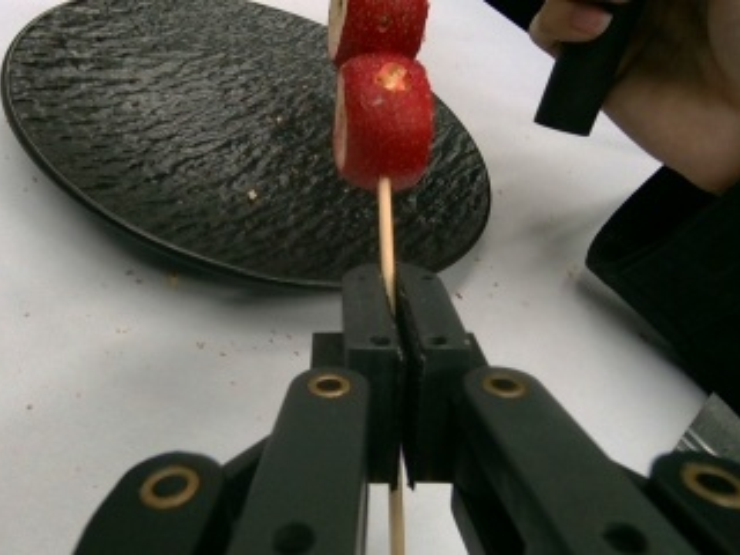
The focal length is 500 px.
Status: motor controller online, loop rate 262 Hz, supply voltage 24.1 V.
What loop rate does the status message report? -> 262 Hz
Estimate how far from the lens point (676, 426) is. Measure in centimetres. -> 21cm
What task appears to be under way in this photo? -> The gripper appears to be holding or moving a skewer of red food pieces near a plate.
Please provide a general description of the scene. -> A dark gripper holds a thin wooden skewer bearing red, rounded pieces that appear to be food. Behind it, a round black plate with a textured surface rests on a white surface strewn with small crumbs. At the upper right, a person's hand in a dark sleeve holds a black object.
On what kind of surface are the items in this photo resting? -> The items are resting on a plain white surface with small crumbs scattered across it.
